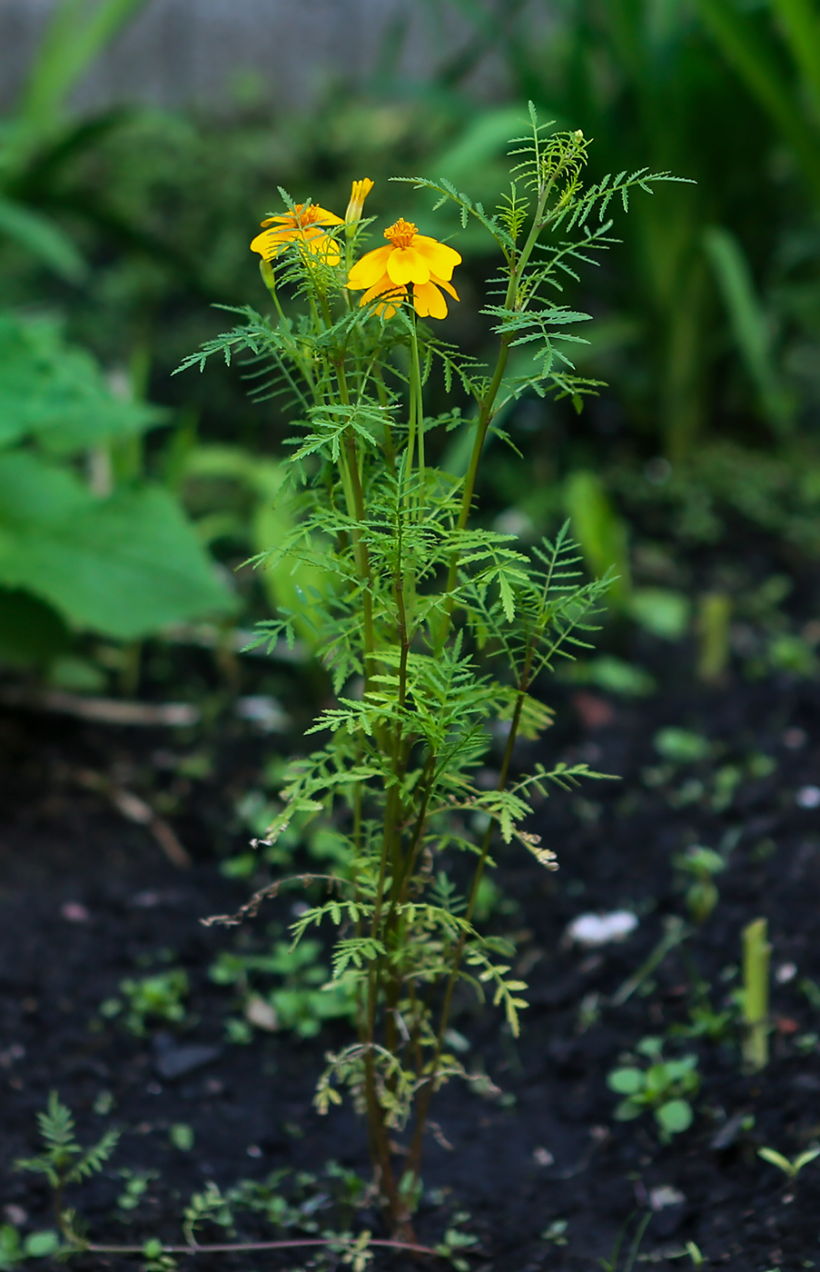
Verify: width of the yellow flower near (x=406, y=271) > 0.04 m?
no
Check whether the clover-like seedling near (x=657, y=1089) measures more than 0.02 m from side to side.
yes
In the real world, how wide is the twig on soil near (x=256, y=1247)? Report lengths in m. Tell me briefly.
Looks like 0.002 m.
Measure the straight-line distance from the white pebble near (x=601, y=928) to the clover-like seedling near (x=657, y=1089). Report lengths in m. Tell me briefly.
Looks like 0.097 m.
